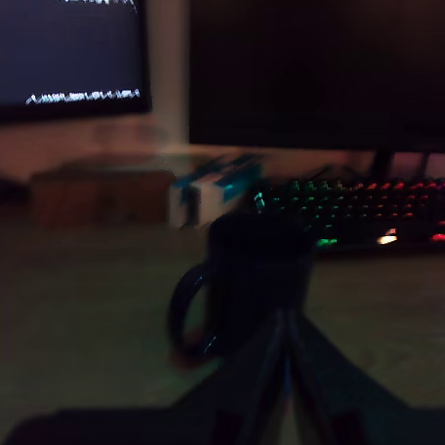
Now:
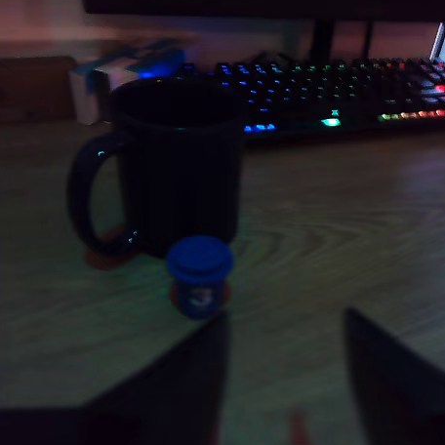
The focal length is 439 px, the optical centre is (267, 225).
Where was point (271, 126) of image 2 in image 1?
[334, 240]
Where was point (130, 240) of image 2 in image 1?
[209, 345]
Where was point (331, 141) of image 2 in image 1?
[388, 255]
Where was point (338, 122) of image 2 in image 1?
[395, 239]
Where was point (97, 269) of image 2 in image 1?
[179, 368]
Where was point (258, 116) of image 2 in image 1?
[323, 232]
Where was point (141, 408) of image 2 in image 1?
on the gripper
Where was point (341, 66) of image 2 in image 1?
[400, 185]
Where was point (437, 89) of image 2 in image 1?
out of view
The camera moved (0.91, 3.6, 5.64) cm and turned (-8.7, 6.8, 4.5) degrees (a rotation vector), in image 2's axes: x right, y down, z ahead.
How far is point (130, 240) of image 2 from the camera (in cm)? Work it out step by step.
Same point in image 1: (209, 345)
Lens distortion: small
Corrected for the turn = (209, 345) rotated by (8.7, -6.8, -4.5) degrees = (164, 284)
Parallax in y = 284 - 240 = 44 px
Pixels from centre = 284 - 225 = 59 px
Depth = (focal length × move down - pixels from centre × move ahead) / parallax = (439 × 3.6 - 59 × 5.64) / 44 = (1580.4 - 332.76) / 44 = 1247.64 / 44 = 28.4 cm
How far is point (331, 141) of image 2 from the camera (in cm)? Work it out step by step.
Same point in image 1: (388, 255)
Lens distortion: small
Corrected for the turn = (388, 255) rotated by (8.7, -6.8, -4.5) degrees = (333, 181)
Parallax in y = 181 - 141 = 40 px
Pixels from centre = 181 - 225 = -44 px
Depth = (focal length × move down - pixels from centre × move ahead) / parallax = (439 × 3.6 - (-44) × 5.64) / 40 = (1580.4 - (-248.16)) / 40 = 1828.56 / 40 = 45.7 cm
